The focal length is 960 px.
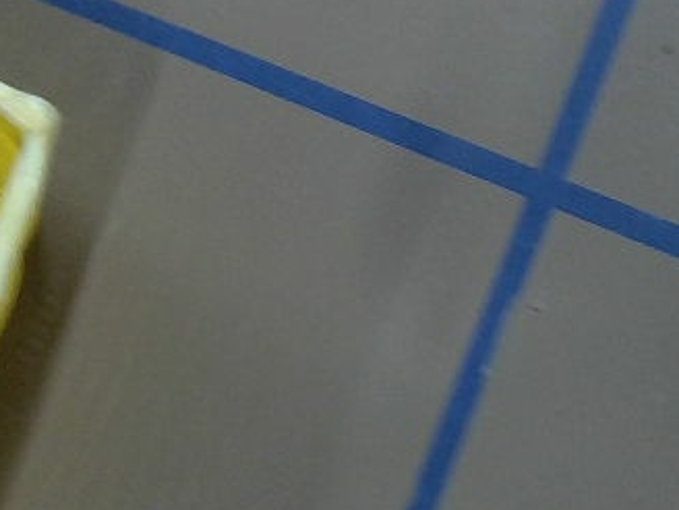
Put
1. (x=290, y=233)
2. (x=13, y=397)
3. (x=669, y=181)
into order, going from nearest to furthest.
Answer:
(x=669, y=181) → (x=290, y=233) → (x=13, y=397)

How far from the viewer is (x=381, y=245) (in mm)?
340

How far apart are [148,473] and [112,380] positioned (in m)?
0.04

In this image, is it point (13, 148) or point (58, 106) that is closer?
point (13, 148)

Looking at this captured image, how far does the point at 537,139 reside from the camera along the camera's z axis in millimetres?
327

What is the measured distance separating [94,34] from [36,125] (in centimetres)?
9.4

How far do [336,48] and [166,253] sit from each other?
9.7 centimetres

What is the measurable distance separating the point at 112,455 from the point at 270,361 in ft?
0.23

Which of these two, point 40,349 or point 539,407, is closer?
point 539,407

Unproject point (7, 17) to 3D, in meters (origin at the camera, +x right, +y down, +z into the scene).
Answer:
(-0.126, -0.090, 0.387)

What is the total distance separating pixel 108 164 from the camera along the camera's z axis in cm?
37.0

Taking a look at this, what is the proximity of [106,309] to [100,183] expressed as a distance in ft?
0.15

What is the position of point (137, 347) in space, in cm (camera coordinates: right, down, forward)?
(-7.4, 3.4, 36.1)

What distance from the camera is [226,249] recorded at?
35.5 cm

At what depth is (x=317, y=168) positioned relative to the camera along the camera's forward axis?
0.35m

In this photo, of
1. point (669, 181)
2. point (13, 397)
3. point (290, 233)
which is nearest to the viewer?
point (669, 181)

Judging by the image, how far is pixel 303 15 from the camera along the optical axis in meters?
0.35

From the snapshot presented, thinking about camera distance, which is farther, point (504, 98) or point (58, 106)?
point (58, 106)

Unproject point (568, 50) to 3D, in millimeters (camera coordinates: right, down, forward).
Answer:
(78, -70, 327)

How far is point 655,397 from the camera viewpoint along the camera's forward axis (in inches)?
12.18

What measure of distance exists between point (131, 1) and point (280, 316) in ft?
0.43

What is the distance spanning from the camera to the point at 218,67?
362 millimetres

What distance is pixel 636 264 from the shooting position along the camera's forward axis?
315 millimetres
